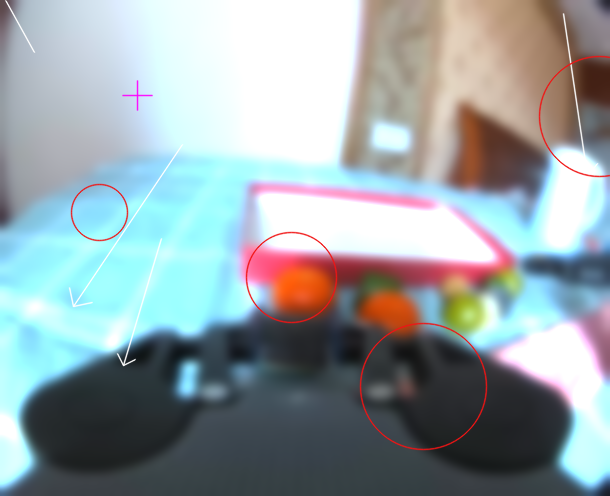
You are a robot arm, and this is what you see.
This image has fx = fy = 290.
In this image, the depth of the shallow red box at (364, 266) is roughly 22 cm.
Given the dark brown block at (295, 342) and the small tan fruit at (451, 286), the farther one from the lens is the small tan fruit.
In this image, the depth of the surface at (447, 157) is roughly 115 cm.
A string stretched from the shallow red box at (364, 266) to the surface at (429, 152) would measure 110 cm.
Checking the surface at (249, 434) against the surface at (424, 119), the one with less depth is the surface at (249, 434).
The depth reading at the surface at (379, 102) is 87 cm.
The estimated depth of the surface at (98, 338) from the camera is 14 cm.
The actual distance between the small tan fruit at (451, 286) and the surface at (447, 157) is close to 117 cm.
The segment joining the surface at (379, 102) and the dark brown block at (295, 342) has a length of 95 cm.
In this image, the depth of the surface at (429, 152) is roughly 110 cm.
